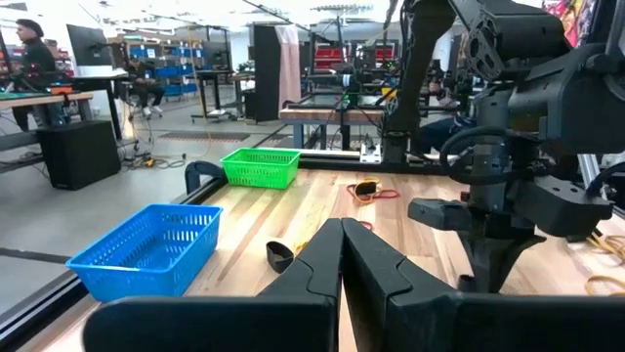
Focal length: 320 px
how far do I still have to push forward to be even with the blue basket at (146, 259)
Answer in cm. 25.8 cm
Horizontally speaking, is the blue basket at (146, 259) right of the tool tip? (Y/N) N
